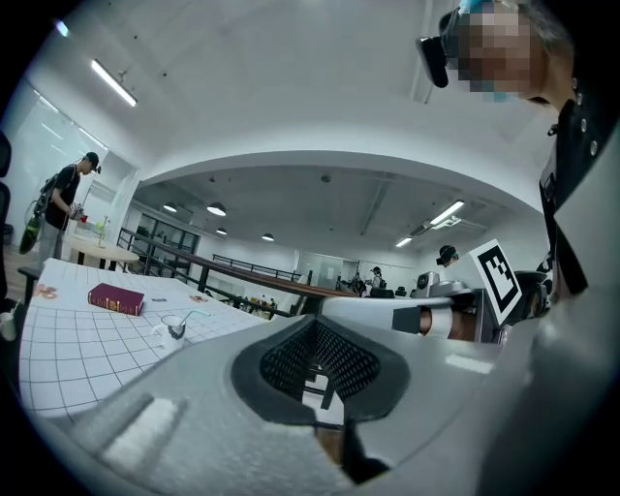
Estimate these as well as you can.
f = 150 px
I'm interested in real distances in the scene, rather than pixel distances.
What distance separates pixel (x=270, y=171) from pixel (x=395, y=243)?
5.39m
What distance separates pixel (x=330, y=193) from pixel (x=348, y=110)?
2.57m
What distance separates pixel (x=244, y=137) from pixel (x=190, y=202)?
5.00m
Let me know the depth of pixel (x=244, y=137).
1.44m
Estimate the camera's range to pixel (x=348, y=110).
1.28m
what is distance of pixel (x=190, y=202) to the camera
4.58m
What's the depth to pixel (x=270, y=171)?
3.27m
How much distance separates the camera from pixel (x=395, y=243)?
5.66m
